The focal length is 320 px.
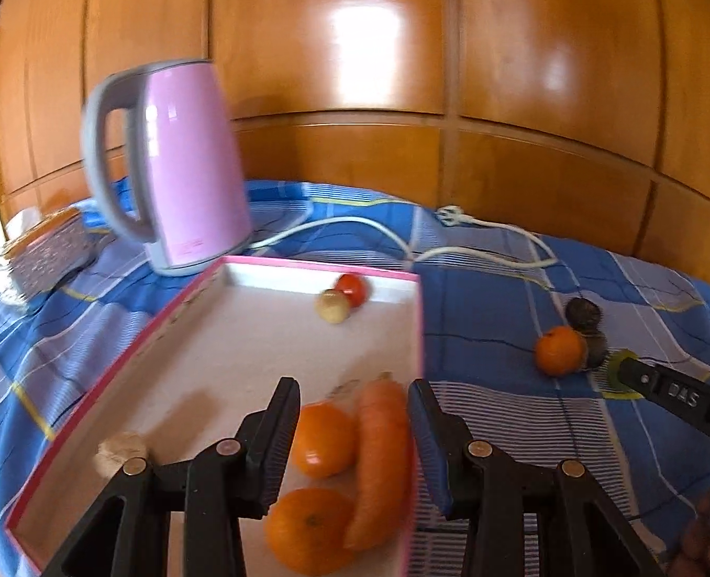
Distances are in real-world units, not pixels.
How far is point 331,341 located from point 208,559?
0.20 m

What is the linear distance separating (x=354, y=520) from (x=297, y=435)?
5.1cm

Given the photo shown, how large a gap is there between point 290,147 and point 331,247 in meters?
0.21

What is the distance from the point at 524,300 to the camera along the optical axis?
0.29 metres

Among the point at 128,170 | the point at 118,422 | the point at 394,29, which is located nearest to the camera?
the point at 118,422

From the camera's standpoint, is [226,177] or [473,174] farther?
[473,174]

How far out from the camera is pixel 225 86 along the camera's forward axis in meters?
0.42

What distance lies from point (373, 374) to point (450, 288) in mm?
127

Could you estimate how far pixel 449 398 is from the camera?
0.636 feet

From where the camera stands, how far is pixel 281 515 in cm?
10.0

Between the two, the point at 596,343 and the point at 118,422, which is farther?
the point at 596,343

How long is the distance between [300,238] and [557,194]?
0.39 m

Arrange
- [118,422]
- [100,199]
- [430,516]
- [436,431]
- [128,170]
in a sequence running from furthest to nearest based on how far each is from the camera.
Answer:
[128,170] > [100,199] > [118,422] > [430,516] > [436,431]

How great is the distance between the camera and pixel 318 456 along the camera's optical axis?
131mm

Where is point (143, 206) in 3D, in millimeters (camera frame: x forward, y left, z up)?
(273, 217, 87)

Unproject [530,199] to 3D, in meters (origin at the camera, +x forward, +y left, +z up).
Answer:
(0.428, -0.269, 0.138)

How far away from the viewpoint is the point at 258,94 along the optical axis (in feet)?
1.38

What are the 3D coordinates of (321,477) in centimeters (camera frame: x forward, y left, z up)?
(14.1, 1.7, -9.5)

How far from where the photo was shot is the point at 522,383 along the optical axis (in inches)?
8.01

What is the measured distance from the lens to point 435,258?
33.6 centimetres

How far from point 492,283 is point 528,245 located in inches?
5.20

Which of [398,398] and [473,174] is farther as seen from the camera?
[473,174]

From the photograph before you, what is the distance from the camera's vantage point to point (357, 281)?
0.27 meters
